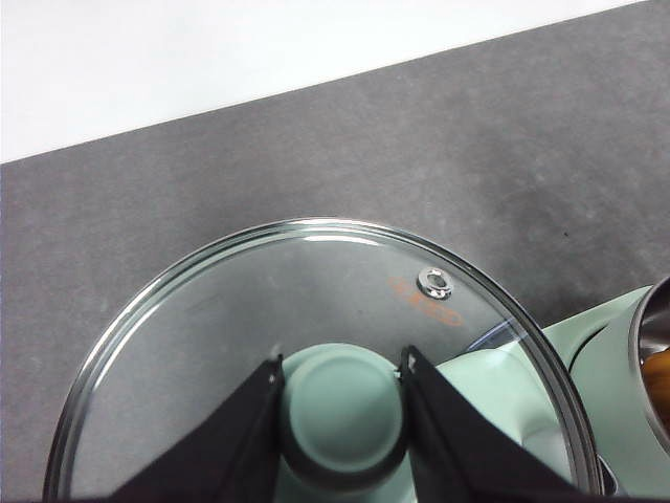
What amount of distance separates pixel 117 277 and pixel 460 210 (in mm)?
331

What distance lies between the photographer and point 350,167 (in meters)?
0.51

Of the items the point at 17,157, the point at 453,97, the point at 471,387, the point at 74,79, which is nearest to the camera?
the point at 471,387

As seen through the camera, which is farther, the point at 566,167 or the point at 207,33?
the point at 566,167

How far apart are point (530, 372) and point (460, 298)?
3.2 cm

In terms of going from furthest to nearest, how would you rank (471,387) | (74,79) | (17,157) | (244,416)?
1. (17,157)
2. (74,79)
3. (471,387)
4. (244,416)

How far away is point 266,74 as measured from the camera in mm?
529

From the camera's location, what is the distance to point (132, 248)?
1.452ft

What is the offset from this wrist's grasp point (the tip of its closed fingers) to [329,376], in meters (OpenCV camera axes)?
(-0.004, -0.002, -0.017)

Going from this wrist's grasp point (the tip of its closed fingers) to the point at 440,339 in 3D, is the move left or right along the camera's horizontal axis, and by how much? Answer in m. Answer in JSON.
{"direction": "right", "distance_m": 0.031}

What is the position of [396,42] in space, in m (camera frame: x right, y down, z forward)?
(0.064, -0.250, 0.569)

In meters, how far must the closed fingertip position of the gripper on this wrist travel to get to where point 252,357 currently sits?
0.04

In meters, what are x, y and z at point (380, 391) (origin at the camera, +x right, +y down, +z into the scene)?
(0.008, 0.031, 0.105)

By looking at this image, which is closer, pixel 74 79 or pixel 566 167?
pixel 74 79

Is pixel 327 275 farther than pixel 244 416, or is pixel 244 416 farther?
pixel 327 275

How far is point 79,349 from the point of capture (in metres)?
0.39

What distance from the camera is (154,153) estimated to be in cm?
50.2

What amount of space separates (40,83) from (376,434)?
0.47 meters

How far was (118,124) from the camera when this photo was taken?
0.50 meters

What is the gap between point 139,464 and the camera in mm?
137

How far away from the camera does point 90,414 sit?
0.449ft

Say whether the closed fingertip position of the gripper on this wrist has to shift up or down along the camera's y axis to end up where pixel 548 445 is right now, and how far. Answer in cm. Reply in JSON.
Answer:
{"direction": "down", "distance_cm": 2.7}

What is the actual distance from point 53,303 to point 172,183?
15.4 centimetres

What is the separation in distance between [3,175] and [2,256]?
0.10m

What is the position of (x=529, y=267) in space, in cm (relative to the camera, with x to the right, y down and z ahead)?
(17.7, 1.5, 45.2)

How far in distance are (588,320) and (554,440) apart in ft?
0.84

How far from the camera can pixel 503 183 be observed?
0.50 m
